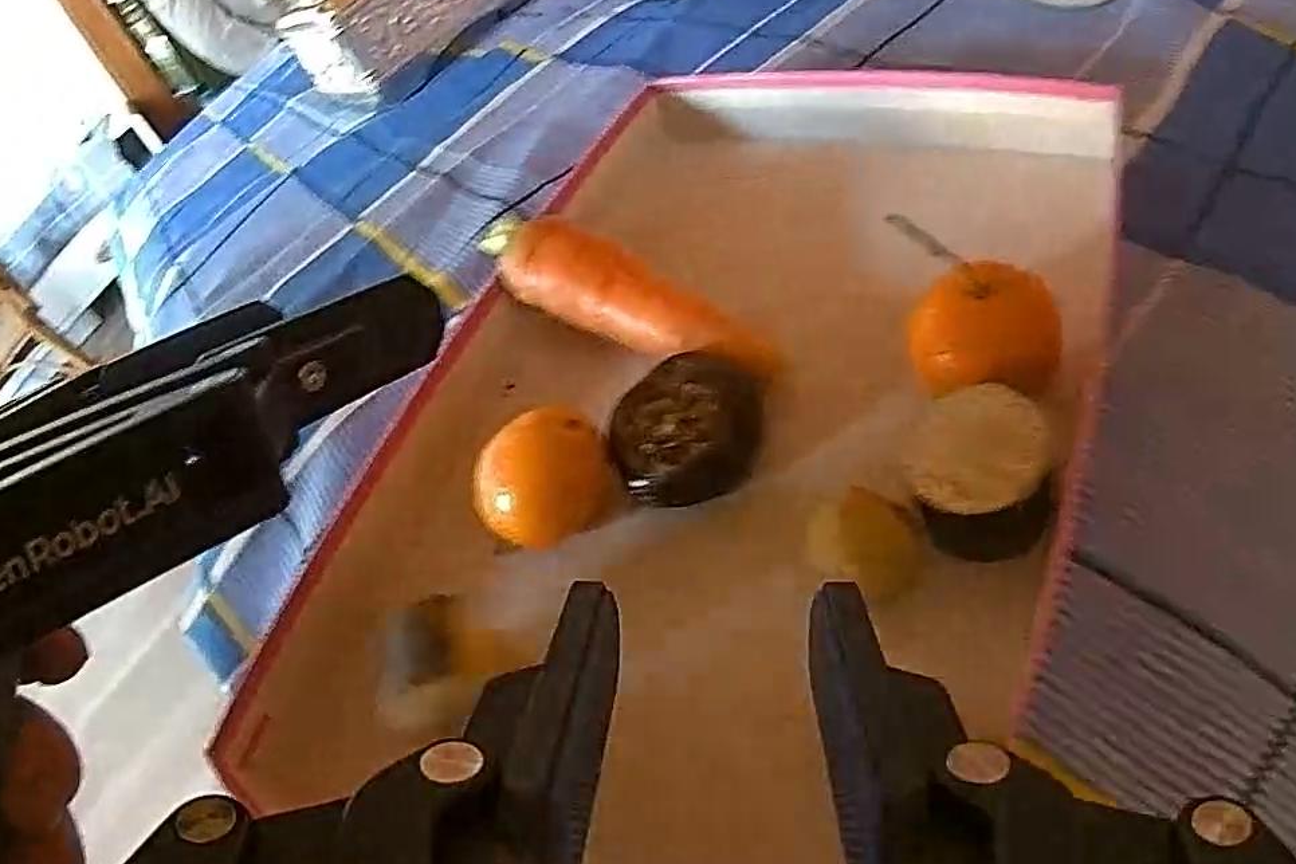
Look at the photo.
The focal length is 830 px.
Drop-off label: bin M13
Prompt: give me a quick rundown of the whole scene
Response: A shallow tray with a pink-red rim sits on a checked cloth, holding a carrot, round orange fruits and dark-skinned cut pieces. Black gripper jaws reach in from the bottom edge, and another black arm piece comes in from the left. Some spots in the tray look smeared or blurry.

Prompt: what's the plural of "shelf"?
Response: The plural of "shelf" is "shelves".

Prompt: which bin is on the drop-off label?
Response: Bin M13

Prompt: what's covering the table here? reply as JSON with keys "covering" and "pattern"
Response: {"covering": "cloth", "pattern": "checked, mostly blue"}

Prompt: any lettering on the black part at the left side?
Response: Yes, there's pale lettering on it.

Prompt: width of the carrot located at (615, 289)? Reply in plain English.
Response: About 0.025 meters.

